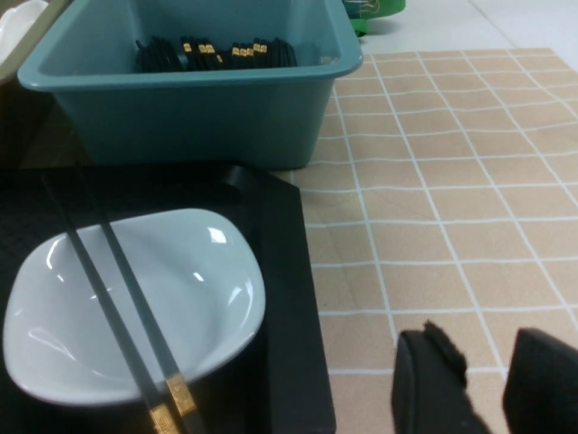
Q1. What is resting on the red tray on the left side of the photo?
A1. The tray is black; it holds a white dish and chopsticks.

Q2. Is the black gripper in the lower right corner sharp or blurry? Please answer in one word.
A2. Blurry.

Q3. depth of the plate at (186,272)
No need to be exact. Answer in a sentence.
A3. From where the picture was taken, the plate at (186,272) is about 31 centimetres away.

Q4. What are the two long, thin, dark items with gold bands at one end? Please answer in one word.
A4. Chopsticks.

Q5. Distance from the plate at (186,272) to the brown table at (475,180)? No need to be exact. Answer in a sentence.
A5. The segment joining the brown table at (475,180) and the plate at (186,272) has a length of 24 centimetres.

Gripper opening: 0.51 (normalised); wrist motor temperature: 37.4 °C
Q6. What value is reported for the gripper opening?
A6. 0.51 (normalised).

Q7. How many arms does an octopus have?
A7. Eight arms.

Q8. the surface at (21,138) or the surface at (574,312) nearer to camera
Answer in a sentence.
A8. Comparing the surface at (21,138) and the surface at (574,312), the smaller distance from the camera belongs to the surface at (574,312).

